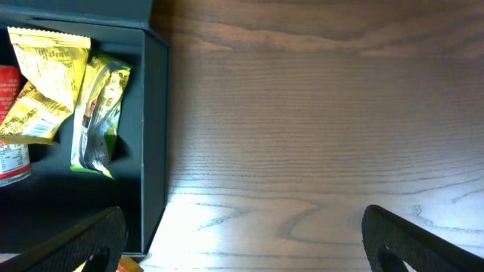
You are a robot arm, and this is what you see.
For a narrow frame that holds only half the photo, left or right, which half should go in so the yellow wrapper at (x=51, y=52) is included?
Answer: Left
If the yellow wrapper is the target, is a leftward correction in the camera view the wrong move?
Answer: No
